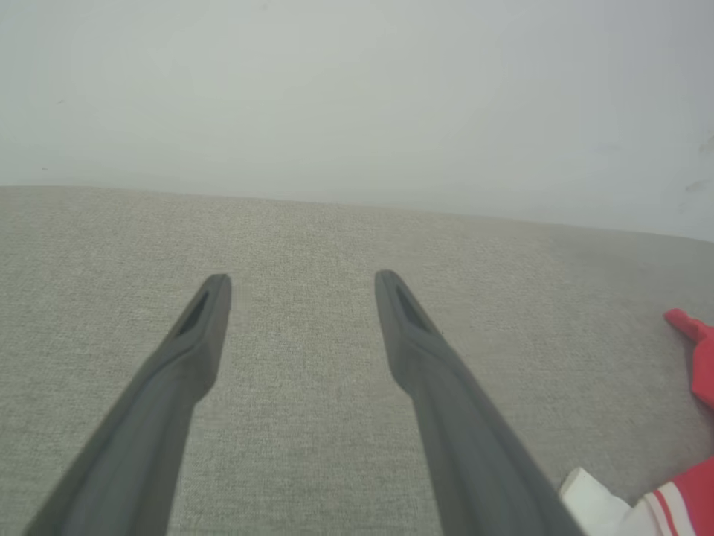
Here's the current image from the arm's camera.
Would you say pixel x=427, y=62 or pixel x=18, y=234 is farther from the camera?
=> pixel x=427, y=62
Range to pixel x=589, y=298, in m? Just the number.
=> 0.348
From the camera's point of view, is pixel x=20, y=490 or pixel x=617, y=18 farther away?
=> pixel x=617, y=18
Need depth of pixel x=169, y=367 from the camera. Use m. Just the number.
=> 0.068
How far from the camera would you say pixel x=579, y=506 is, in m? Just the number.
=> 0.199
